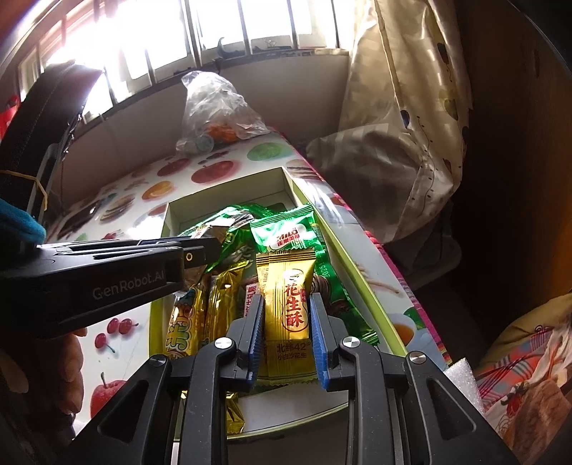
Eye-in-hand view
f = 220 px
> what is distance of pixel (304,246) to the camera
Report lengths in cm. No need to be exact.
Pixel (304,246) appears at a camera distance of 15 cm.
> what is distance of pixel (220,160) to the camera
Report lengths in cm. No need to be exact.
Pixel (220,160) appears at a camera distance of 40 cm.
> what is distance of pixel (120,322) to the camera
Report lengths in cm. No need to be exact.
Pixel (120,322) appears at a camera distance of 17 cm.
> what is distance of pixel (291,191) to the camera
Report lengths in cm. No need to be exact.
Pixel (291,191) appears at a camera distance of 25 cm.
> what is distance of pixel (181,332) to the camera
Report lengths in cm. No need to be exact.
Pixel (181,332) appears at a camera distance of 12 cm.
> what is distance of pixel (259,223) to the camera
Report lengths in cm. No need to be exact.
Pixel (259,223) appears at a camera distance of 18 cm.
